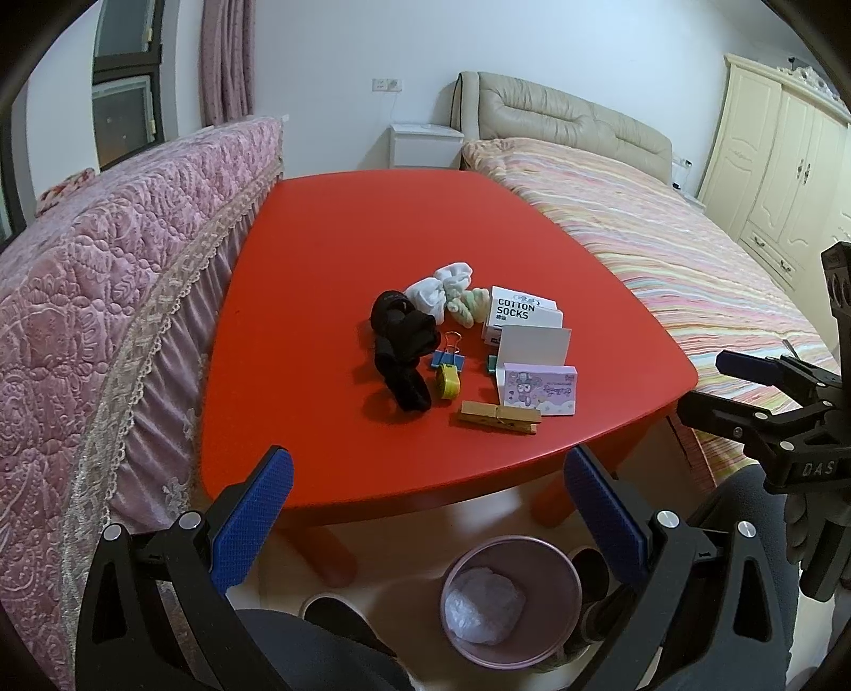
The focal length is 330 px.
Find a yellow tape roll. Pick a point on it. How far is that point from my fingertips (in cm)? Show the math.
Where the fingertips would meet: at (428, 445), depth: about 13.1 cm
Yellow tape roll: at (447, 372), depth: about 24.7 cm
Ahead = object depth - fingertip depth = 24.7 - 13.1 = 11.6 cm
Right of the fingertips: about 1.4 cm
Down from the fingertips: about -2.5 cm
Distance = sqrt(ahead^2 + right^2 + down^2) = sqrt(11.6^2 + 1.4^2 + (-2.5)^2) = 11.9 cm
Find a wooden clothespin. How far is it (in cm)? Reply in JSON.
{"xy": [509, 418], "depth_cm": 23.0}
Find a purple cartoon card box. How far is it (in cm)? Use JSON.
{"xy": [545, 387], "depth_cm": 25.0}
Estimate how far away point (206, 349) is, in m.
0.34
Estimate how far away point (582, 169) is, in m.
1.25
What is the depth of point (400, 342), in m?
0.25
